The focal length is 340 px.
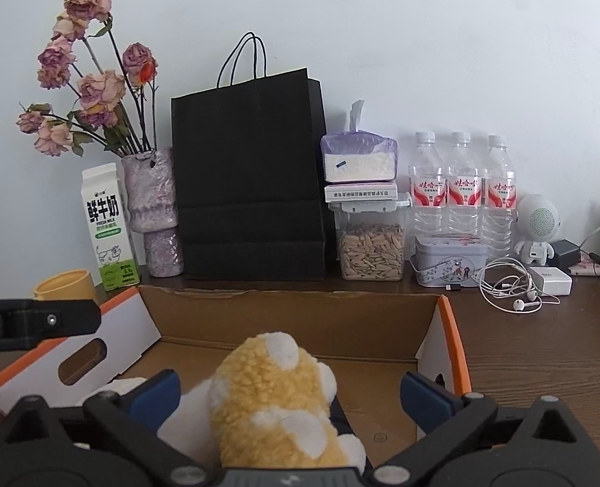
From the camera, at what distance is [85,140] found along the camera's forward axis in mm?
543

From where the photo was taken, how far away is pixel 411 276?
523 mm

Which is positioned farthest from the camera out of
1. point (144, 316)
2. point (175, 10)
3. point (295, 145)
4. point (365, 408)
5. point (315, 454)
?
point (175, 10)

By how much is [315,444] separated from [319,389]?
0.141 ft

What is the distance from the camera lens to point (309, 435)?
4.57 inches

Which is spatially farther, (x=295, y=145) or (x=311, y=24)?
(x=311, y=24)

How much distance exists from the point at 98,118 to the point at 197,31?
27.5cm

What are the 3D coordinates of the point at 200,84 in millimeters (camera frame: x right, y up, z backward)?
(-192, 322, -618)

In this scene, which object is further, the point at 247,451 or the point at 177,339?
the point at 177,339

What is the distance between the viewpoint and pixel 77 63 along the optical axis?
65.6cm

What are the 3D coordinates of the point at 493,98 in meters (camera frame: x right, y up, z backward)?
(0.332, 0.263, -0.498)

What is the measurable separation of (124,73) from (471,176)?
22.89 inches

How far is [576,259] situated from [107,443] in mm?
679

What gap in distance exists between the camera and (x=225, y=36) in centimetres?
58.1

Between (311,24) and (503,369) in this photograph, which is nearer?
(503,369)

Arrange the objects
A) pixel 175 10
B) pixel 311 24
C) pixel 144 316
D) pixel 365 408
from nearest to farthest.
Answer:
pixel 365 408 → pixel 144 316 → pixel 311 24 → pixel 175 10

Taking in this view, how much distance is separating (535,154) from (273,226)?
48.2 cm

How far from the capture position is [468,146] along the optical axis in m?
0.517

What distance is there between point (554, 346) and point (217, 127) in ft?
1.829

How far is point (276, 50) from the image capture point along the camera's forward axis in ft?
1.868

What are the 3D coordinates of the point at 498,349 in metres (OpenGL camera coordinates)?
(0.205, -0.102, -0.302)

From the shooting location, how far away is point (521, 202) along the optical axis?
1.647 ft

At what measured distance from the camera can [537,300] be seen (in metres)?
0.392
